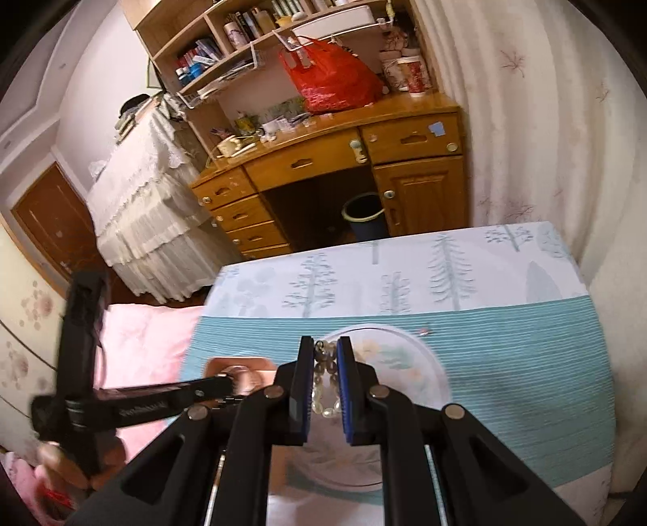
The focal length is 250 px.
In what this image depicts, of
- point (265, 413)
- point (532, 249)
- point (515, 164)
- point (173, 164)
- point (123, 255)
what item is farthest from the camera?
point (123, 255)

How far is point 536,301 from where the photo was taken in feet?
0.75

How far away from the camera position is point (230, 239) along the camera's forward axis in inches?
53.95

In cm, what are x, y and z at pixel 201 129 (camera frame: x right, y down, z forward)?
(-66.1, -79.7, 102.4)

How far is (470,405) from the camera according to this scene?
0.20 metres

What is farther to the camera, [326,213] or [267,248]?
[326,213]

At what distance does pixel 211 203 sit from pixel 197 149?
0.37 meters

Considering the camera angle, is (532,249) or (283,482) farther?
(532,249)

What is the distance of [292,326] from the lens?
1.167 ft

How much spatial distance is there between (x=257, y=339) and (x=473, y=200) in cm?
80.9

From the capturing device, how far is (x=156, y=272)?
147.0cm

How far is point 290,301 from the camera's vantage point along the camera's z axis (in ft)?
1.27

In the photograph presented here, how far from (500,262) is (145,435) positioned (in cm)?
89.2

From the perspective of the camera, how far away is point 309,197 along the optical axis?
4.435ft

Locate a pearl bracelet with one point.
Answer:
(325, 380)

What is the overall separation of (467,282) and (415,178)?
64.5 cm

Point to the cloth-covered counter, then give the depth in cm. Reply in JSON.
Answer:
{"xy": [505, 364], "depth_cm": 20.8}

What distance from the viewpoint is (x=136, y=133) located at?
0.92 m

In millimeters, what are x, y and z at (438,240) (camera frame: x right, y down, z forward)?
(174, -58, 350)
